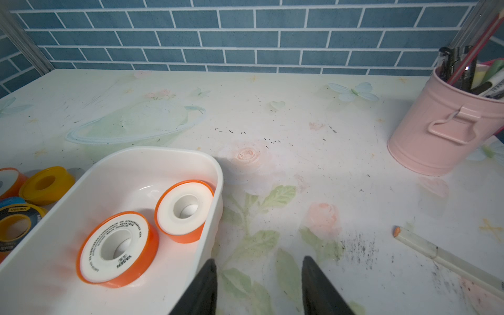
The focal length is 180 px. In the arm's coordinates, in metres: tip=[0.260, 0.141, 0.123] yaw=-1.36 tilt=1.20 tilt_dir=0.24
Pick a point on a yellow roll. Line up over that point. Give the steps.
Yellow roll: pixel (44, 188)
Where the gripper would land: (262, 298)
Error right in the image: about -0.335 m
Error up in the image: about 0.128 m
Image right, in the arm's axes = (cos(yaw), sin(yaw)) = (cos(-1.36), sin(-1.36)) = (0.209, -0.978)
Image up, in the arm's axes = (-sin(yaw), cos(yaw)) = (0.978, 0.209)
Move = error right * image right + error up * image up = -0.335 * (0.209, -0.978) + 0.128 * (0.978, 0.209) = (0.055, 0.354) m
New position = tip + move = (0.260, 0.141) + (0.055, 0.354) = (0.315, 0.495) m
Distance to move = sqrt(0.055^2 + 0.354^2) = 0.358 m
Lined up before the move (within 0.02 m)? 0.358 >= 0.02, so no
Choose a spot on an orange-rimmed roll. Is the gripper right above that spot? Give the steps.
Orange-rimmed roll: pixel (125, 263)
Where the gripper would land: (262, 298)
Error right in the image: about -0.139 m
Error up in the image: about 0.024 m
Image right, in the arm's axes = (cos(yaw), sin(yaw)) = (cos(-1.36), sin(-1.36)) = (0.209, -0.978)
Image up, in the arm's axes = (-sin(yaw), cos(yaw)) = (0.978, 0.209)
Move = error right * image right + error up * image up = -0.139 * (0.209, -0.978) + 0.024 * (0.978, 0.209) = (-0.006, 0.141) m
New position = tip + move = (0.260, 0.141) + (-0.006, 0.141) = (0.254, 0.282) m
Distance to move = sqrt((-0.006)^2 + 0.141^2) = 0.141 m
Lined up (within 0.02 m)? 0.141 >= 0.02, so no
